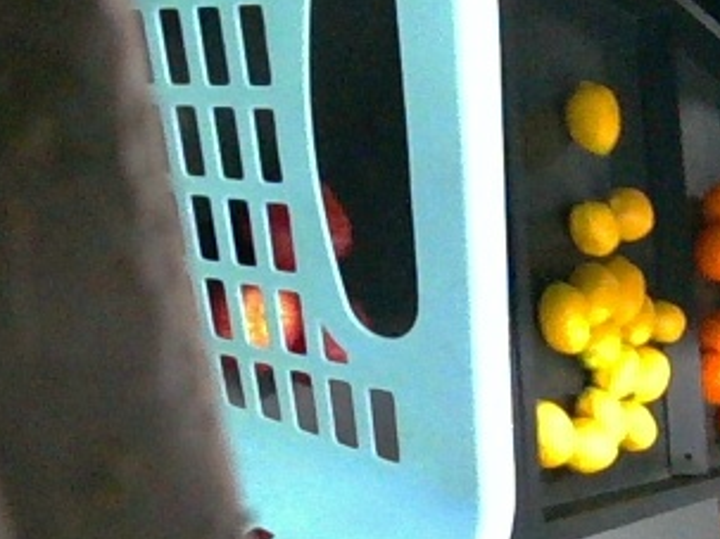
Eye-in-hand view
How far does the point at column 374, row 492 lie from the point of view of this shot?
approx. 0.270 m
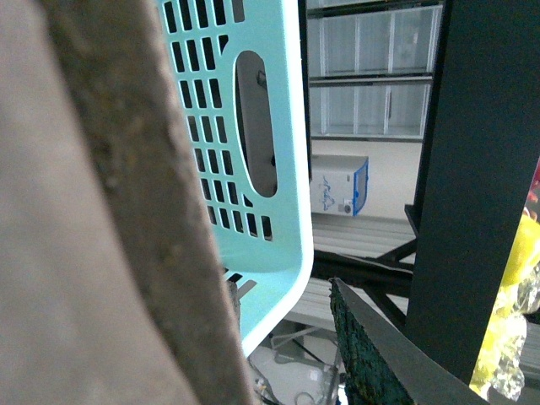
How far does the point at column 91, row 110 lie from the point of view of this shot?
approx. 0.061 m
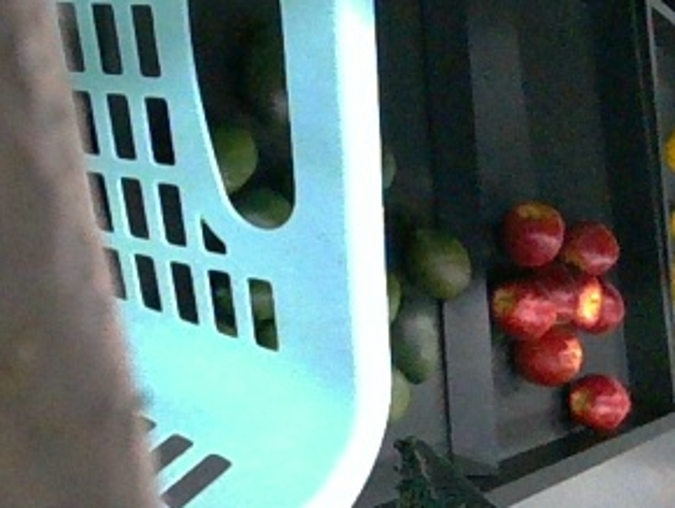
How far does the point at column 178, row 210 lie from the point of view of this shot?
approx. 0.282 m
